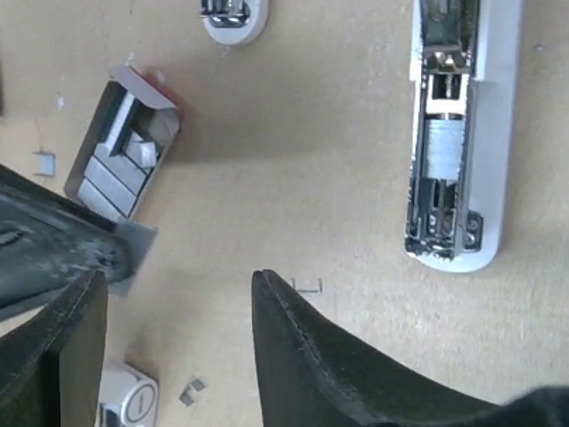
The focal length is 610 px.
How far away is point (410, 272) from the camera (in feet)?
0.767

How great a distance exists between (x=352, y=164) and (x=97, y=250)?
10.3 cm

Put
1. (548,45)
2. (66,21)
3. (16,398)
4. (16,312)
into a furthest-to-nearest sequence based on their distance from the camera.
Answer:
(66,21), (548,45), (16,312), (16,398)

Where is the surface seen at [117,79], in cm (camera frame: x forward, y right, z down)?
(26.4, -7.4, -6.0)

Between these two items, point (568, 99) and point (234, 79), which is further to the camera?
point (234, 79)

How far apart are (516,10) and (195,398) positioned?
214 mm

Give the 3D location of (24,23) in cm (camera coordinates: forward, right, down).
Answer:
(31.6, -14.2, -10.4)

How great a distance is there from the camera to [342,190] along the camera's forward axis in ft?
0.793

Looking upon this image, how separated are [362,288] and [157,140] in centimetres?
11.3

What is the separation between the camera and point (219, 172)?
0.880 feet

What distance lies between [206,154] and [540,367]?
151 mm

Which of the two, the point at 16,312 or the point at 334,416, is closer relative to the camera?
the point at 334,416

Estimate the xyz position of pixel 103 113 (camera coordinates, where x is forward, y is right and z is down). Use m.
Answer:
(0.282, -0.086, -0.048)

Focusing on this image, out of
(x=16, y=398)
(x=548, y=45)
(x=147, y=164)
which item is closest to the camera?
(x=16, y=398)

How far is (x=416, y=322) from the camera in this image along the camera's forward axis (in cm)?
23.6

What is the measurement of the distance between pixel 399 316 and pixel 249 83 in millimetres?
109

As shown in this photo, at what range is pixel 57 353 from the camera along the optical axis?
8.7cm

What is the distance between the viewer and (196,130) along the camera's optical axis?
10.66 inches

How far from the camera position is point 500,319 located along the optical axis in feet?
0.726

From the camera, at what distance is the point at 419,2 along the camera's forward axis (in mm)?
180

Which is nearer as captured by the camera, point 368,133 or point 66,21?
point 368,133

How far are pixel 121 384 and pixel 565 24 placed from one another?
0.769 ft

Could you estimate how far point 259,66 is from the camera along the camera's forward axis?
0.250 meters
